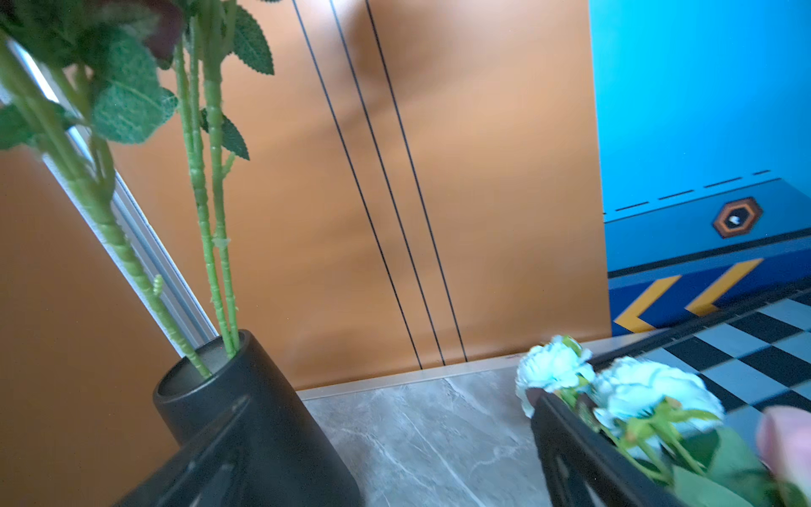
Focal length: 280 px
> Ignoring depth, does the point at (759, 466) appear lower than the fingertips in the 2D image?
yes
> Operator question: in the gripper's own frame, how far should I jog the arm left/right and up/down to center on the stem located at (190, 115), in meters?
left 0.104 meters, then up 0.080 meters
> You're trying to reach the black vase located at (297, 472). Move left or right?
left
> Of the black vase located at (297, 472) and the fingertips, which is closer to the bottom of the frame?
the black vase located at (297, 472)
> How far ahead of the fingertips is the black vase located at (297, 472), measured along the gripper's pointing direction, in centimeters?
6.4 centimeters
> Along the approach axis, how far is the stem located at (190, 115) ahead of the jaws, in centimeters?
9.4 centimeters
